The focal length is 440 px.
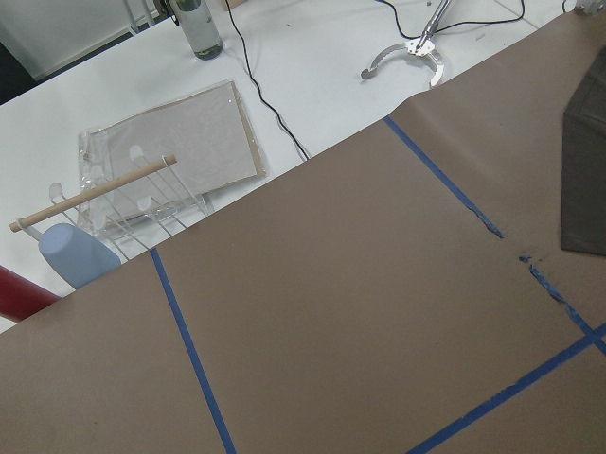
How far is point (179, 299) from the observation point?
0.60m

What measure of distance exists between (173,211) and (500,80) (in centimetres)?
57.5

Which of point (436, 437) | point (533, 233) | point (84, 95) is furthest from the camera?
point (84, 95)

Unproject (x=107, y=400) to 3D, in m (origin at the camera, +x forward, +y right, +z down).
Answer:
(0.547, -0.244, 0.213)

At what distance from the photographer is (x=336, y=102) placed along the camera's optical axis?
33.65 inches

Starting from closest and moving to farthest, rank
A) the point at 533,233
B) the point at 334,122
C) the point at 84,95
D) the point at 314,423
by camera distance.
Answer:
1. the point at 314,423
2. the point at 533,233
3. the point at 334,122
4. the point at 84,95

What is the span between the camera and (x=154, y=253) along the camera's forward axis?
25.26 inches

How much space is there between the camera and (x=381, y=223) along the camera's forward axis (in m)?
0.59

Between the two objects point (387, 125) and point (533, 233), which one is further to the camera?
point (387, 125)

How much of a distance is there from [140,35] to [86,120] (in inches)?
10.87

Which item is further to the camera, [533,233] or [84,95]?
[84,95]

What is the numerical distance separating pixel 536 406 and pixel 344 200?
0.33 metres

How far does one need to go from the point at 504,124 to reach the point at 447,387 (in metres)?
0.38

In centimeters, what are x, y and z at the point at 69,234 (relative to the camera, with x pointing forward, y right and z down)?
(61.3, -32.6, 0.6)

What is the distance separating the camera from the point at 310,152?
0.81 metres

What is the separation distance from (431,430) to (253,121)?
63.2cm

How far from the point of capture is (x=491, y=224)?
1.835 ft

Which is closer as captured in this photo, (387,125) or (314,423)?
(314,423)

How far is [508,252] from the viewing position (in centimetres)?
53.8

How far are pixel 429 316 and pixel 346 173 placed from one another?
237 millimetres

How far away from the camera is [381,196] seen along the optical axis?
2.005 ft

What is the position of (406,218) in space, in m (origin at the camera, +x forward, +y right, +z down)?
(0.587, 0.137, -0.014)

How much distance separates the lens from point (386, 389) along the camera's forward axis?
19.26 inches
